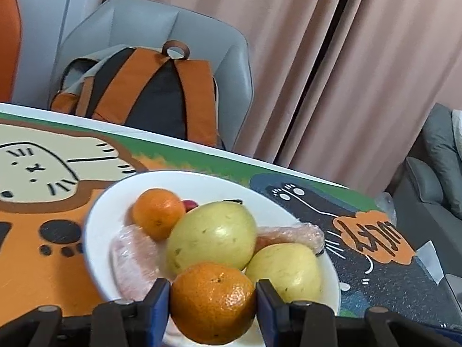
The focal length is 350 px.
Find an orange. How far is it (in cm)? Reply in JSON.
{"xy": [211, 303], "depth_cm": 13.3}
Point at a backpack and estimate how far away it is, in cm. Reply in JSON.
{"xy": [146, 89], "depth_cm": 67.9}
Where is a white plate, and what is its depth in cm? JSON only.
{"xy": [107, 216], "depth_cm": 25.7}
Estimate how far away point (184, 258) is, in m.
0.23
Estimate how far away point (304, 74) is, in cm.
147.3
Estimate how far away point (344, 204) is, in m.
0.50
